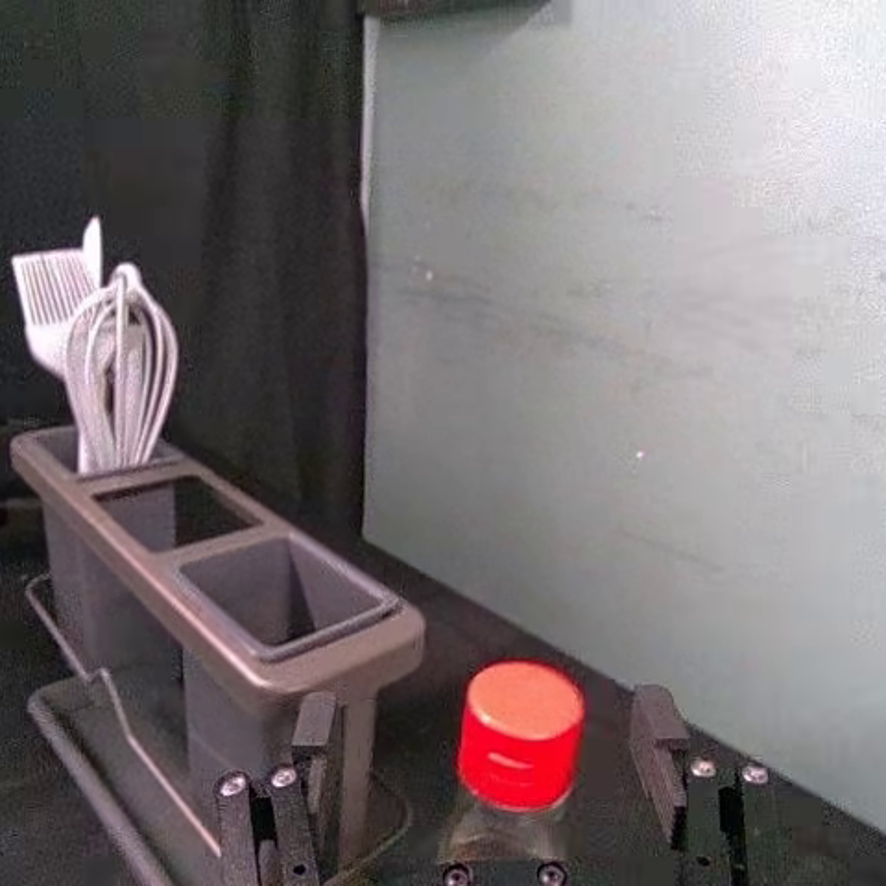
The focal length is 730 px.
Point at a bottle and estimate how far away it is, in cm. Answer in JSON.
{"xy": [525, 709], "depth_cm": 17.6}
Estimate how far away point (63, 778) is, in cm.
35.4
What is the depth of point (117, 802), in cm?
33.1
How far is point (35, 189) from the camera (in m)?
0.78
